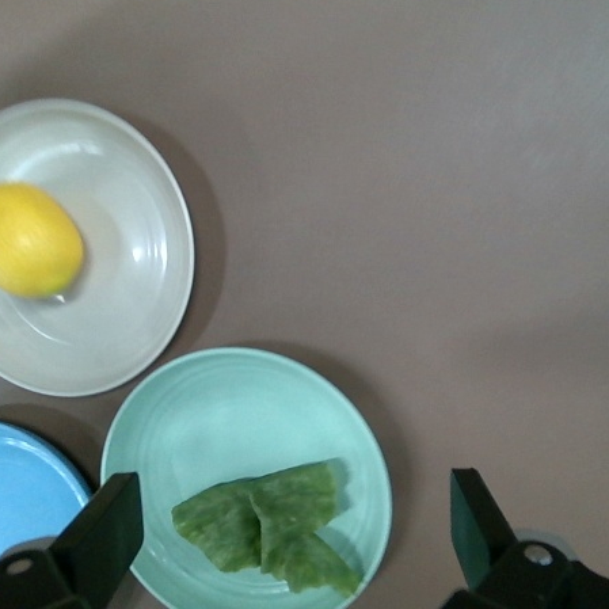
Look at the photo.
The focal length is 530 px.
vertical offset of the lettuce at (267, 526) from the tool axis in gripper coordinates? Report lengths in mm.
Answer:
It's 115 millimeters down in the gripper's frame.
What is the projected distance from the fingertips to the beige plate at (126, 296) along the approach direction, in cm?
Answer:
I'd say 19.8 centimeters.
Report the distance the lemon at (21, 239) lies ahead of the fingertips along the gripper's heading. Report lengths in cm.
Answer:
About 16.4 centimeters.
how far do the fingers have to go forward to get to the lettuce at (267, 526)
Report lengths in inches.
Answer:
Looks like 6.3 inches.
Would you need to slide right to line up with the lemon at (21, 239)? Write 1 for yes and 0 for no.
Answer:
0
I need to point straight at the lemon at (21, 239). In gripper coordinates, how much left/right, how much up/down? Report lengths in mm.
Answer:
Shift 177 millimeters left and 70 millimeters up.
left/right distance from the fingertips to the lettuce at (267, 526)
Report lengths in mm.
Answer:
Best guess: 29 millimeters left.
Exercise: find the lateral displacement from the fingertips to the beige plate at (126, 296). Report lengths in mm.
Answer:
127 millimeters left.
